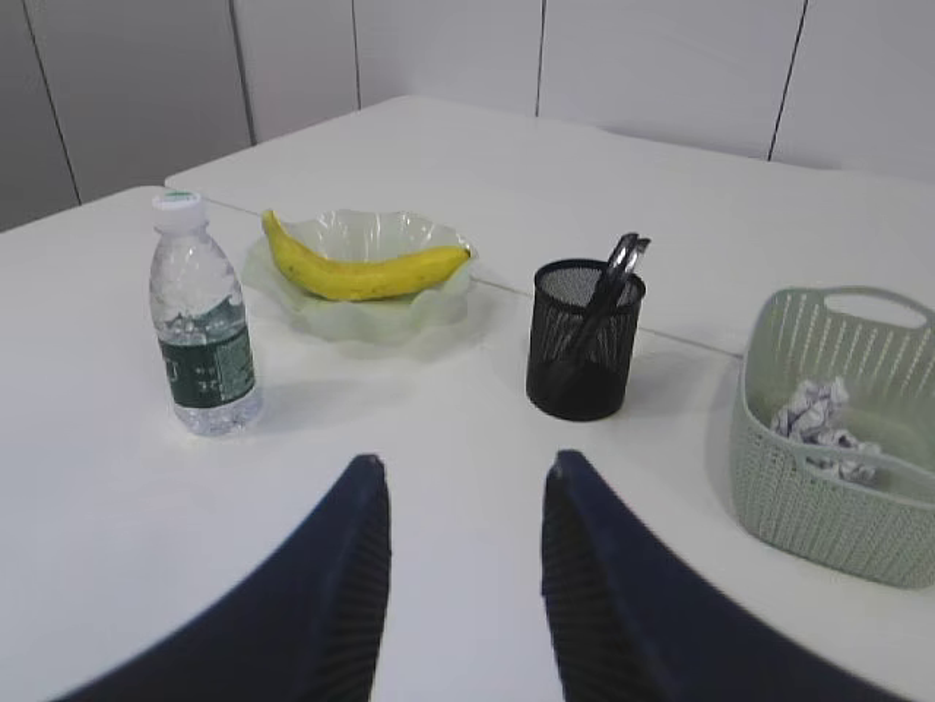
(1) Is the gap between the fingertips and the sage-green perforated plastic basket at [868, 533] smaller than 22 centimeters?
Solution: no
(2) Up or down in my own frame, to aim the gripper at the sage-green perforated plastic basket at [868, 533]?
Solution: down
